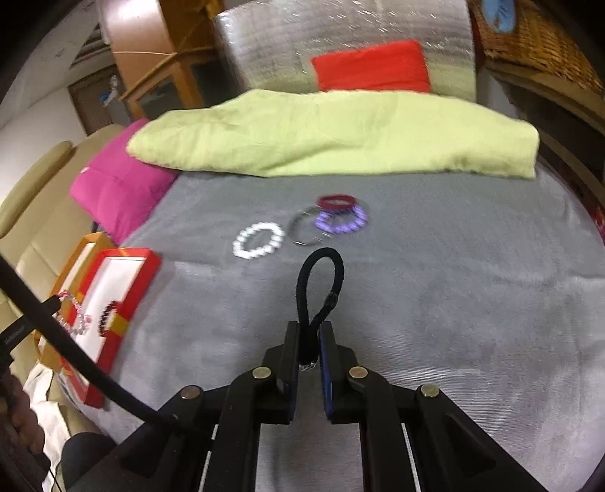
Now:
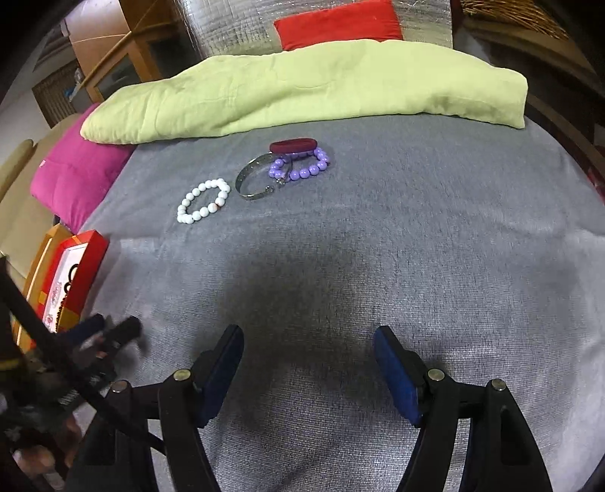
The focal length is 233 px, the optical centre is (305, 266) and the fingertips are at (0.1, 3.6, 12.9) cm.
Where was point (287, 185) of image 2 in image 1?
[332, 237]
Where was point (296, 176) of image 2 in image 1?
[339, 230]
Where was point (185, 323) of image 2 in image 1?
[247, 341]
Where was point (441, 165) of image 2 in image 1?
[454, 226]
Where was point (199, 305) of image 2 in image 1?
[260, 328]
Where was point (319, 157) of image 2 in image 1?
[357, 214]
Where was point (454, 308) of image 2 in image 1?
[450, 340]
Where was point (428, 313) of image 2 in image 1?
[431, 343]
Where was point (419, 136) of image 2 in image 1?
[439, 196]
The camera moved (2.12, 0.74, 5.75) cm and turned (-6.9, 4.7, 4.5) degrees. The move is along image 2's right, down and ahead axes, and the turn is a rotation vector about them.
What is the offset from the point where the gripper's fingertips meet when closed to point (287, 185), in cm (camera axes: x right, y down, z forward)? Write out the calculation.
Same point in image 1: (332, 237)
Lens distortion: small
Without the rotation = (332, 237) rotated by (6.9, -4.7, -4.5) degrees = (310, 207)
Parallax in x = 310 − 287 = 23 px
Pixels from centre = 310 − 305 = 5 px
Depth = (focal length × move right − pixels from centre × move ahead) ÷ parallax = (233 × 2.12 − 5 × 5.75) ÷ 23 = (493.96 − 28.75) ÷ 23 = 465.21 ÷ 23 = 20.2 cm
Right of the camera ≈ -1.7 cm
Down from the camera ≈ -7.4 cm
Offset = (right, down, depth) − fingertips = (-1.7, -7.4, 20.2) − (0.1, 3.6, 12.9) = (-1.8, -11.0, 7.3) cm
Between the fingers? no
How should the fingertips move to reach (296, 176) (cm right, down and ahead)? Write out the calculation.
Same point in image 1: (339, 230)
Lens distortion: too large to triangulate
Depth ≈ 20.1 cm
Right of the camera ≈ -0.9 cm
Down from the camera ≈ -8.2 cm
Offset = (right, down, depth) − fingertips = (-0.9, -8.2, 20.1) − (0.1, 3.6, 12.9) = (-1.0, -11.8, 7.2) cm
Between the fingers? no
